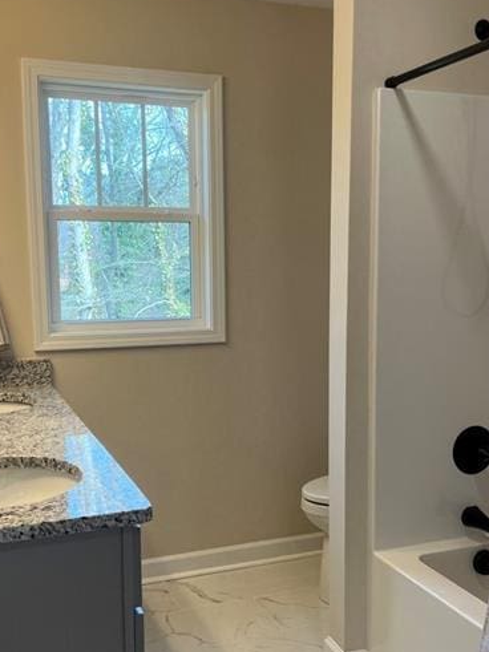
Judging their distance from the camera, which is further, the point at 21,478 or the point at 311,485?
the point at 311,485

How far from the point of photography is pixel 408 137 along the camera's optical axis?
7.27ft

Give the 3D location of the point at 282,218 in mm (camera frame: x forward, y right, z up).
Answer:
(3156, 168, 474)

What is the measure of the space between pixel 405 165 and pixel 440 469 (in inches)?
39.2

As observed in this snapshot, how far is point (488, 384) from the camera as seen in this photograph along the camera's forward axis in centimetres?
238

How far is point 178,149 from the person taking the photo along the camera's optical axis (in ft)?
10.1

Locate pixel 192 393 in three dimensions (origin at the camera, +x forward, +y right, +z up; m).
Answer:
(3.08, -0.23, -0.30)

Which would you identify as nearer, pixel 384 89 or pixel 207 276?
pixel 384 89

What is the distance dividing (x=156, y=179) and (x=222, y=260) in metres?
0.44

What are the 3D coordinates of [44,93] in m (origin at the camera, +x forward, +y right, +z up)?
(2.85, -0.79, 0.91)

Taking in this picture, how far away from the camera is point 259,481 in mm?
3207

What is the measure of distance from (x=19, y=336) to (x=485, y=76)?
6.39ft

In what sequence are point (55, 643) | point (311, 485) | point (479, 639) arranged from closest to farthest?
point (55, 643), point (479, 639), point (311, 485)

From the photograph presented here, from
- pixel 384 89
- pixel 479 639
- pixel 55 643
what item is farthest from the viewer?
pixel 384 89

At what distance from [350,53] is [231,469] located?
1808mm

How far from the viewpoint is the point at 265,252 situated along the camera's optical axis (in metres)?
3.15

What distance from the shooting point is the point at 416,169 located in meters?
2.23

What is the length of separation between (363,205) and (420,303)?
366mm

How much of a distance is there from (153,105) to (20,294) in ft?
3.19

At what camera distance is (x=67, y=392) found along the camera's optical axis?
9.47ft

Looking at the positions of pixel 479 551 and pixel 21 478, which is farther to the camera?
pixel 479 551

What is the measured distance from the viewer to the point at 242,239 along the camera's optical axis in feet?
10.2

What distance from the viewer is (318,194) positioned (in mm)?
3208
